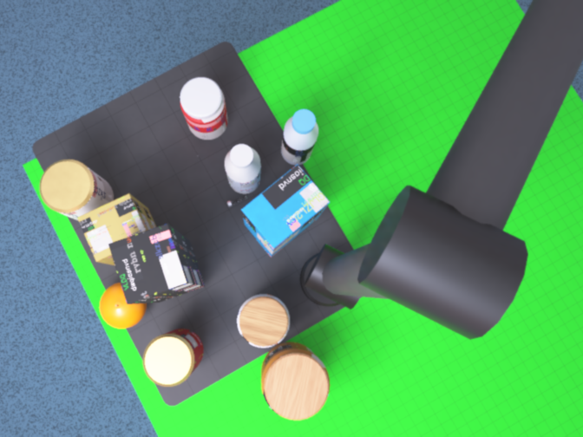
I want to know how far the jar at x=263, y=321 is from the camera. (Unit: cm) Number only.
71.1
does the box at x=284, y=210 exceed 30 centimetres in distance from the camera
(Y/N)
Y
Measure the straight-line distance from the spot at x=54, y=329 to the jar at x=263, y=321. (Unit: cm) Number only.
112.6
Between the spot at x=54, y=329 and the bottle at x=299, y=137, which is at greater depth?
spot at x=54, y=329
Does the spot at x=186, y=279 fall at a range of less than 40 centimetres from the camera? (Y/N)
N
How far is the box at x=284, y=210 away from the bottle at x=299, y=137? (Unit: cm) Number only.
11.6
